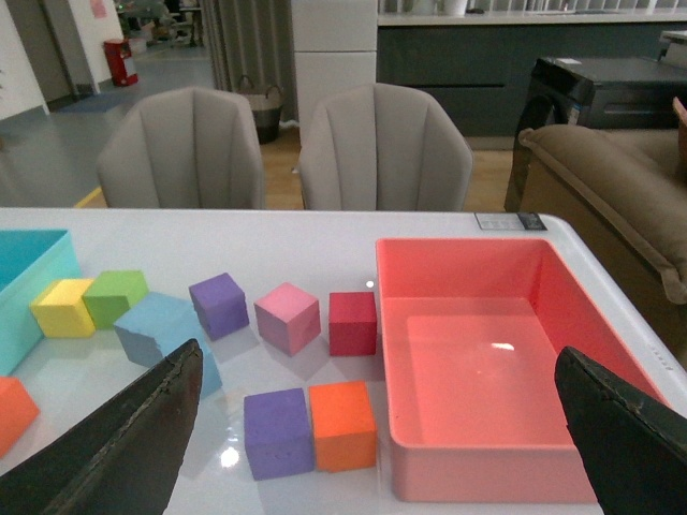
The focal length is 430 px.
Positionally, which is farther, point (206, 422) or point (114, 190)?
point (114, 190)

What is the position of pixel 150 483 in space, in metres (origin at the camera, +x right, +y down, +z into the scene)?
(-0.036, 0.041, 0.079)

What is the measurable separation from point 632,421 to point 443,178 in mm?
1022

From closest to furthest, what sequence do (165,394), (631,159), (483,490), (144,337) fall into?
(165,394)
(483,490)
(144,337)
(631,159)

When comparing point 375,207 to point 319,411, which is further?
point 375,207

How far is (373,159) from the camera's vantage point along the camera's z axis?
1079mm

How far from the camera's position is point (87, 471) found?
0.204ft

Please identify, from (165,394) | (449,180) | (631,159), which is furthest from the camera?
(631,159)

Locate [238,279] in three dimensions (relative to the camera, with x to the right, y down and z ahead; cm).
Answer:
(-17.5, 2.8, 71.4)

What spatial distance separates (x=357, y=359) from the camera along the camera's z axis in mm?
561

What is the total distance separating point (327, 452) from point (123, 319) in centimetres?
27.9

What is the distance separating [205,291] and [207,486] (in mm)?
248

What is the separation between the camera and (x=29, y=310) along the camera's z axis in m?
0.563

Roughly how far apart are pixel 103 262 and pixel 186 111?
1.827 feet

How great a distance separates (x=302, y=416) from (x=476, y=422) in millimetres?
200

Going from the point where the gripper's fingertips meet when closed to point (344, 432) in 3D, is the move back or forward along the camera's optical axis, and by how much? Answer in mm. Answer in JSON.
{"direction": "forward", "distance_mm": 299}

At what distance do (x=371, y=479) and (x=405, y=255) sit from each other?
305mm

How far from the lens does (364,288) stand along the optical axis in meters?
0.688

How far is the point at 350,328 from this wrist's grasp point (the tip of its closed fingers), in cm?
43.9

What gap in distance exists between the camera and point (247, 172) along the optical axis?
3.608ft

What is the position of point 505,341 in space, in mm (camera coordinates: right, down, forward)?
(219, 107, 578)

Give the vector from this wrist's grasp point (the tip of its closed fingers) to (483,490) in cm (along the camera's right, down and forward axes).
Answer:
(11.9, 18.6, 28.6)

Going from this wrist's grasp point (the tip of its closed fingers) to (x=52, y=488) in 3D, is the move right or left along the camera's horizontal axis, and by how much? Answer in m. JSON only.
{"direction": "left", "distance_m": 0.048}

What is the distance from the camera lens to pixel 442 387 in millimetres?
515

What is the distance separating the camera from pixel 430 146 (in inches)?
41.32

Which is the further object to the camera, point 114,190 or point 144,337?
point 114,190

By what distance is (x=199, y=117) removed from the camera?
1135mm
